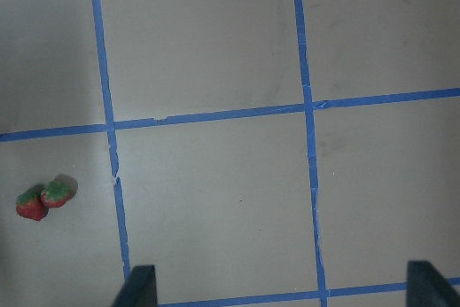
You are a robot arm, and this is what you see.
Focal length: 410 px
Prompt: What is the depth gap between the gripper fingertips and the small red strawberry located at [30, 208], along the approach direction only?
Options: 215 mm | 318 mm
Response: 318 mm

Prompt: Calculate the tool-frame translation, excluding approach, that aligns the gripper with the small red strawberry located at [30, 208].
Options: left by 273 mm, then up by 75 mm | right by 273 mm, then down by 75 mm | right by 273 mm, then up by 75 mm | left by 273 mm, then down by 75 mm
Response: left by 273 mm, then down by 75 mm

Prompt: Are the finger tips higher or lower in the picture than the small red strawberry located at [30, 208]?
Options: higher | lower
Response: lower

